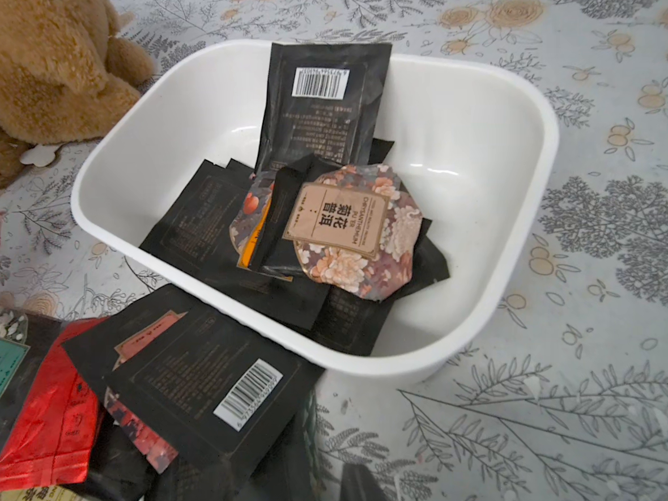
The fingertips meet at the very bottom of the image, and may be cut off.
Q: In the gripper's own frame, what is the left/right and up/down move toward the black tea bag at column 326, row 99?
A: It's 0.9 inches to the right and 2.8 inches up in the gripper's frame.
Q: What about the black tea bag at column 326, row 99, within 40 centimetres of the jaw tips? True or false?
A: True
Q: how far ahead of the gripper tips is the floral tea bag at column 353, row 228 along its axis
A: About 4.9 inches along the axis.
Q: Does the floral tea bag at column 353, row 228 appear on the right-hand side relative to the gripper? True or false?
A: True
